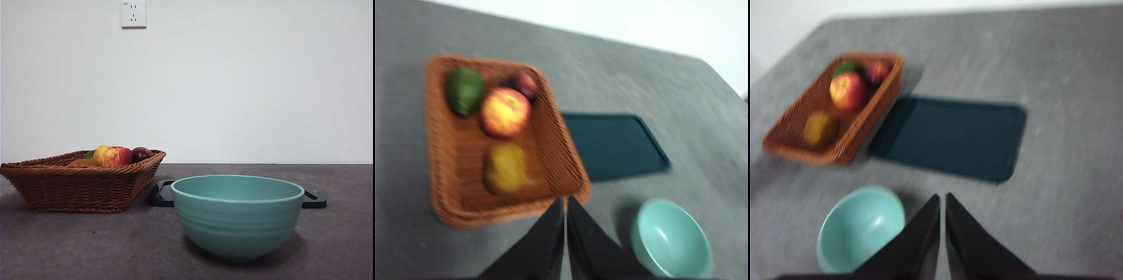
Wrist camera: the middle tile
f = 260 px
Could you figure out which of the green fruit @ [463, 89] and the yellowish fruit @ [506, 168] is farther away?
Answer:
the green fruit
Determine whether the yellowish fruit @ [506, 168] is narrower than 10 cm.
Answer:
yes
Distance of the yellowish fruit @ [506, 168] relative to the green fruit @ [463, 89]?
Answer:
14.3 cm
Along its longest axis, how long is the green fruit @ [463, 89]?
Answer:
7.5 cm
